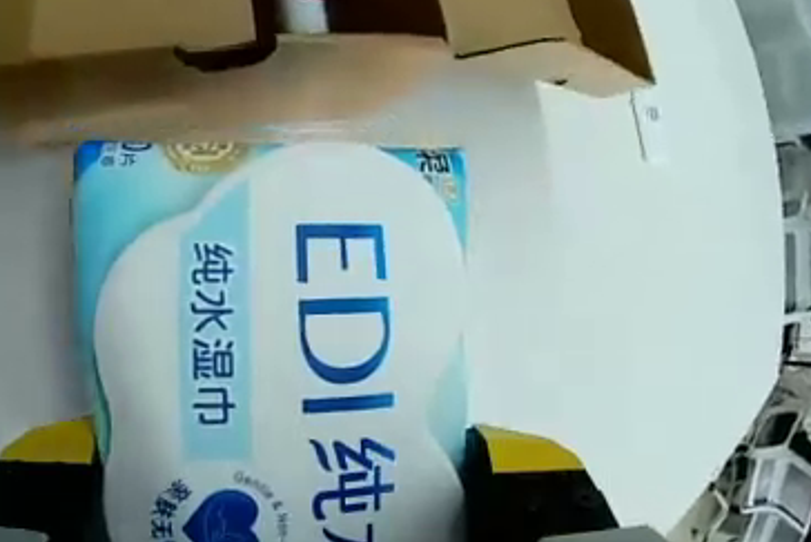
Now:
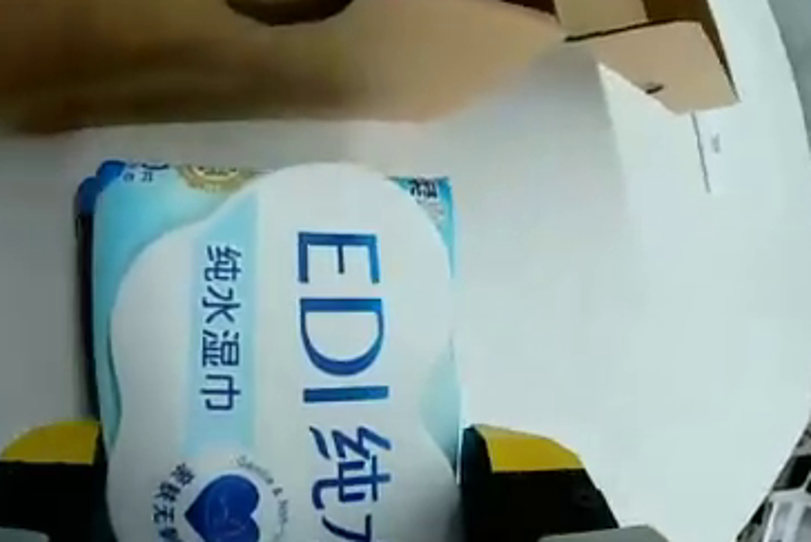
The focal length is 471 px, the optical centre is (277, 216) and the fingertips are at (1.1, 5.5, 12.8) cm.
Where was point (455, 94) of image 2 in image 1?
[381, 102]
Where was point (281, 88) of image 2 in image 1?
[231, 108]
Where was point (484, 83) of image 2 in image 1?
[402, 92]
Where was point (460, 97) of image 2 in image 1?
[385, 103]
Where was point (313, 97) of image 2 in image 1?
[260, 112]
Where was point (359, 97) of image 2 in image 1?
[295, 109]
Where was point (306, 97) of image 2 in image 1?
[255, 112]
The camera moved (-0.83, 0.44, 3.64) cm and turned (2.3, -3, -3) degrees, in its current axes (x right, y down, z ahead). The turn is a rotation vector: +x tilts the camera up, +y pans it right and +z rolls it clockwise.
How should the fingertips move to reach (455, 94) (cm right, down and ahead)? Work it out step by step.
Match in image 1: (381, 102)
Lens distortion: too large to triangulate
Depth ≈ 15.1 cm
Right of the camera ≈ 6.2 cm
Down from the camera ≈ -4.2 cm
Offset = (right, down, depth) - fingertips = (6.2, -4.2, 15.1) - (1.1, 5.5, 12.8) = (5.1, -9.7, 2.3) cm
Between the fingers? no
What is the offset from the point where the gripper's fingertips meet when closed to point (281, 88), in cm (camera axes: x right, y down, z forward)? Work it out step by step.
Match in image 1: (231, 108)
Lens distortion: small
Without the rotation = (231, 108) rotated by (-2.3, 3, 3) degrees = (261, 126)
Shift in y = 126 - 88 = 38 px
Pixels from centre = 126 - 216 = -90 px
Depth = (focal length · move down - pixels from centre · move ahead) / shift = (471 · 0.44 - (-90) · 3.64) / 38 = (207.24 - (-327.6)) / 38 = 534.84 / 38 = 14.1 cm
Right of the camera = (x - centre x) · depth / focal length = (281 - 277) · 14.1 / 471 = 0.1 cm
Down from the camera = (y - centre y) · depth / focal length = (88 - 216) · 14.1 / 471 = -3.8 cm
Offset = (right, down, depth) - fingertips = (0.1, -3.8, 14.1) - (1.1, 5.5, 12.8) = (-1.0, -9.3, 1.3) cm
Between the fingers? no
